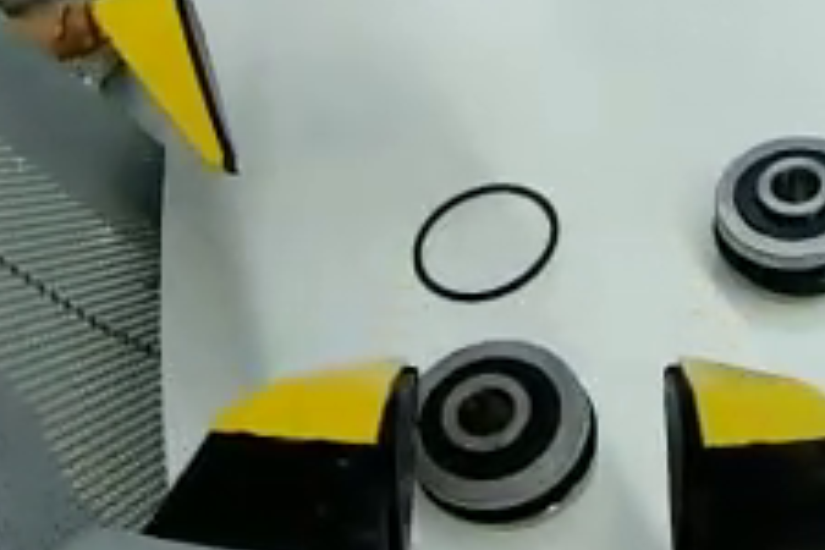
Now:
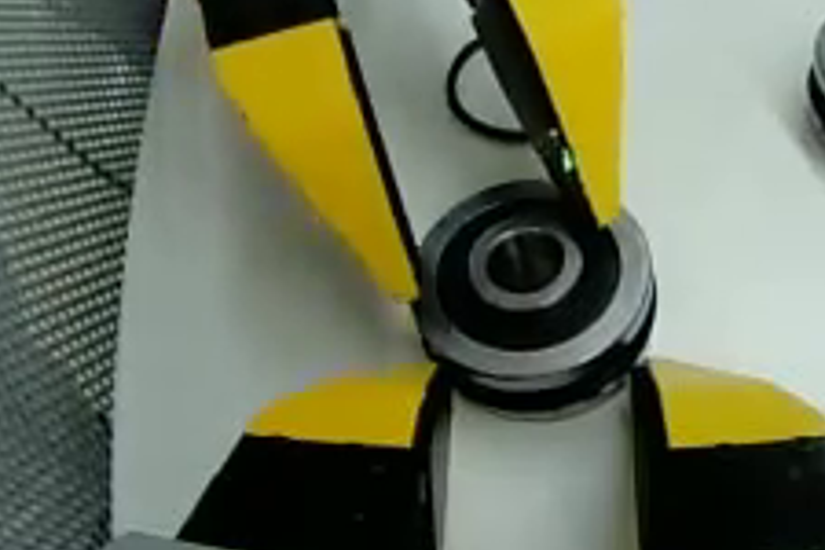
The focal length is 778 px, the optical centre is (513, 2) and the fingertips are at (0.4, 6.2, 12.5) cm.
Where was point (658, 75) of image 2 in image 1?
[587, 227]
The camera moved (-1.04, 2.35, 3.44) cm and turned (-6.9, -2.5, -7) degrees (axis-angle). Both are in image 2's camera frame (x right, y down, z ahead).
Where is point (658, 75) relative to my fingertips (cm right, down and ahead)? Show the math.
In image 1: (587, 227)
Lens distortion: too large to triangulate
Depth by eye ≈ 18.5 cm
Right of the camera = (x − centre x) × depth / focal length = (658 − 513) × 18.5 / 778 = 3.4 cm
Down from the camera = (y − centre y) × depth / focal length = (75 − 2) × 18.5 / 778 = 1.7 cm
From the fingertips = (right, down, depth) − fingertips = (3.4, 1.7, 18.5) − (0.4, 6.2, 12.5) = (3.0, -4.5, 6.0) cm
If I closed now, would that point be between the fingertips? no
